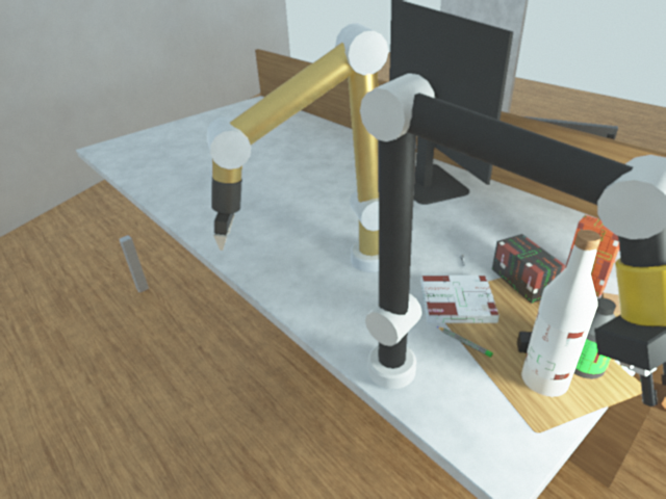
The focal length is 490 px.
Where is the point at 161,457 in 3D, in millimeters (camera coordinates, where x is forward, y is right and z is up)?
(1804, -634, -772)

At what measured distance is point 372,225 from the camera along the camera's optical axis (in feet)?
3.464

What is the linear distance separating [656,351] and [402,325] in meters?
0.351

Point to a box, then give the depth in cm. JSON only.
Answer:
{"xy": [458, 299], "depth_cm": 100.1}

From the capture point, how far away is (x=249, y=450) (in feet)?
5.947

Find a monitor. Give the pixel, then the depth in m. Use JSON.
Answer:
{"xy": [455, 77], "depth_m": 1.199}

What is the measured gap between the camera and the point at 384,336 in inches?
31.08

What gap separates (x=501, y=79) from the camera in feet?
3.410

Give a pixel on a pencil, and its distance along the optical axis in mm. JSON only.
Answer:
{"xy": [466, 342], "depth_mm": 921}

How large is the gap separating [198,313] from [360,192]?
1.657m

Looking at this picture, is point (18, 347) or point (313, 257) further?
point (18, 347)

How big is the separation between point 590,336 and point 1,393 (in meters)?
2.296

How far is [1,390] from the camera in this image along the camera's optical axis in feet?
6.892

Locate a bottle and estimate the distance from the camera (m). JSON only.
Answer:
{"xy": [563, 321], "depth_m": 0.731}

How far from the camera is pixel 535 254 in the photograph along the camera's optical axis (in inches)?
40.18

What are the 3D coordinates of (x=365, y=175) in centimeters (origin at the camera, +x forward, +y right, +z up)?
(100.2, 6.7, 15.3)

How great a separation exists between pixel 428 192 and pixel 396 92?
86.0 centimetres

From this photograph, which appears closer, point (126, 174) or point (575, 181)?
point (575, 181)

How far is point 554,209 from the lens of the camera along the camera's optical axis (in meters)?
1.319

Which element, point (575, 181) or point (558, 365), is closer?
point (575, 181)

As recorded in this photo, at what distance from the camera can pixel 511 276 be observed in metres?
1.049
